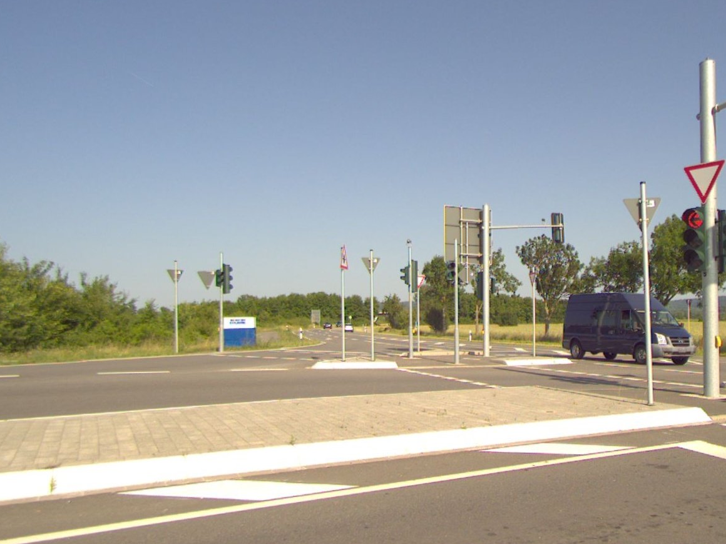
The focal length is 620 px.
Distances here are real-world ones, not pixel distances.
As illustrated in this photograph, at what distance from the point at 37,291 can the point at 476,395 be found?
32.2 metres

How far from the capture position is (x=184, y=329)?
4549cm

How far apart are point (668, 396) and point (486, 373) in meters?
5.16

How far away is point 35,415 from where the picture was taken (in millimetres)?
7897

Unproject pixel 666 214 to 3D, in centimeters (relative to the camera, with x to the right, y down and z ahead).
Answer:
(2329, -439, 4504)

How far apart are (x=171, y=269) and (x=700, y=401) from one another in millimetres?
18378

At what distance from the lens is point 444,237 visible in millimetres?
25132

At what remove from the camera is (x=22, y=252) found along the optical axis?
35.8 metres

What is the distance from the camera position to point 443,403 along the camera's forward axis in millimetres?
8501

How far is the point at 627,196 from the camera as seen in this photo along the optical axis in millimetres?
8934

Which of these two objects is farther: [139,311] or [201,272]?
[139,311]

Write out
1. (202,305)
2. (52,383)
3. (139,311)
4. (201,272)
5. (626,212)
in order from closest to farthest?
(626,212) < (52,383) < (201,272) < (139,311) < (202,305)

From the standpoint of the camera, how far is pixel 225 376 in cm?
1376

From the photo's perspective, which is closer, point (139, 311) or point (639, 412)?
point (639, 412)

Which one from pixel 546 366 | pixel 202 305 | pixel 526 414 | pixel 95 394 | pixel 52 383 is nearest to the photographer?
pixel 526 414

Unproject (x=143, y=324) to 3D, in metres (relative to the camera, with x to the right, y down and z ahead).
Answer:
(-13.29, 3.15, 40.14)

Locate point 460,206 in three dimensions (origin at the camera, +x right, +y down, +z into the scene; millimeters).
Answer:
(4093, -2612, 25498)

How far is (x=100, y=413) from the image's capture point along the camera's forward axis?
7979 mm

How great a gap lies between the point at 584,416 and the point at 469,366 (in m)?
9.68

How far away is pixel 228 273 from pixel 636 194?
64.9ft

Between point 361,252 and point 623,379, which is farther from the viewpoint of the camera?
point 361,252

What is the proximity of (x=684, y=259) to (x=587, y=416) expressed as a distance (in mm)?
4952

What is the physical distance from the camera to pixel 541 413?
7519 mm
